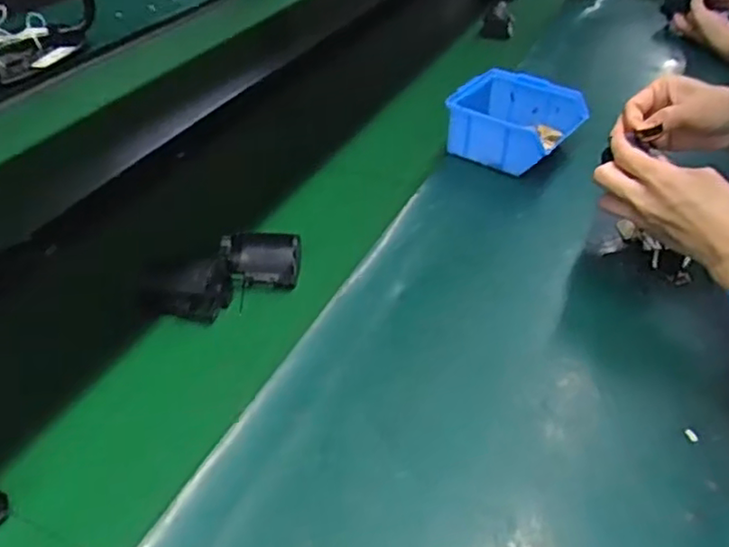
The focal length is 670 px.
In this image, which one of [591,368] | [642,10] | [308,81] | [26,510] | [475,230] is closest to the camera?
[26,510]

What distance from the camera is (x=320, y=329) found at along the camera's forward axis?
554 mm

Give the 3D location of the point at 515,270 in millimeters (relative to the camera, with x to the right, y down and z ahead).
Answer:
(145, -3, 642)

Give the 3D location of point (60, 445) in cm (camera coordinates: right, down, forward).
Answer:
(-21.8, 12.3, 48.2)

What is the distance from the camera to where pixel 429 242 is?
65.8 centimetres

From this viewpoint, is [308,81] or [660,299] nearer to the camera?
[660,299]

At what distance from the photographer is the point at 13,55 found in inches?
43.26

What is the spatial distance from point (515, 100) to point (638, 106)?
0.221 m

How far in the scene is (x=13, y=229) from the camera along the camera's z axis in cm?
69.4

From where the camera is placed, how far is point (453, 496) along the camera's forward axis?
45.3 cm

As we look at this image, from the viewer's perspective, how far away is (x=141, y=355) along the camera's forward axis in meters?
0.557

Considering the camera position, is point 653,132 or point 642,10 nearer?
point 653,132

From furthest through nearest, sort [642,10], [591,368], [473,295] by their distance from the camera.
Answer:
1. [642,10]
2. [473,295]
3. [591,368]

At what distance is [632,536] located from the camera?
431 millimetres

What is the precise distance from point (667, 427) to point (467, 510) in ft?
0.543

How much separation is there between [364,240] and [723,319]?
325 mm

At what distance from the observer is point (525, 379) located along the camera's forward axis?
54.3cm

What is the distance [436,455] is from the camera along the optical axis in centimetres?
48.0

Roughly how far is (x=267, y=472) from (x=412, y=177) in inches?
15.89

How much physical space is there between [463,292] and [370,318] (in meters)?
0.097

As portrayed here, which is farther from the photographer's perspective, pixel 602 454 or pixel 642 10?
pixel 642 10

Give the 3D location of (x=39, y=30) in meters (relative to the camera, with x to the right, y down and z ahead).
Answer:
(-0.552, -0.413, 1.141)

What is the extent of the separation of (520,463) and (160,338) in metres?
0.311
